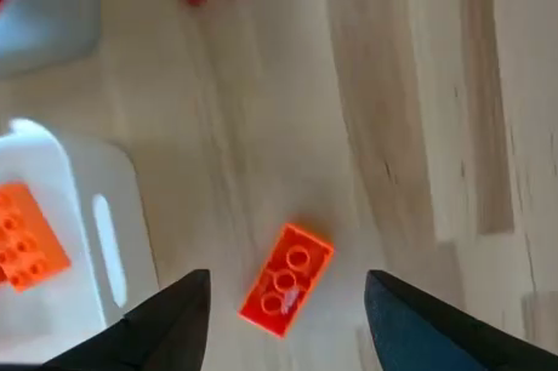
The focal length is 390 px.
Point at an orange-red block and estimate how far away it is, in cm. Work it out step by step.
Position in the image: (302, 254)
Edges: (262, 328), (311, 234)
Size in pixels = √((311 - 262)² + (328 - 234)²) = 106 px
True size ≈ 6.3 cm
Distance = focal length · true size / size in pixels = 390 · 6.3 / 106 = 23.2 cm
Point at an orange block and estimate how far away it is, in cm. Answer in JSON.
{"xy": [17, 232], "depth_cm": 24.2}
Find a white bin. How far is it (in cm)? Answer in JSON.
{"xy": [17, 327], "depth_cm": 27.7}
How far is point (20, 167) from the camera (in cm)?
25.8
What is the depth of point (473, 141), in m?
0.223
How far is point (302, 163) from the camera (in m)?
0.237
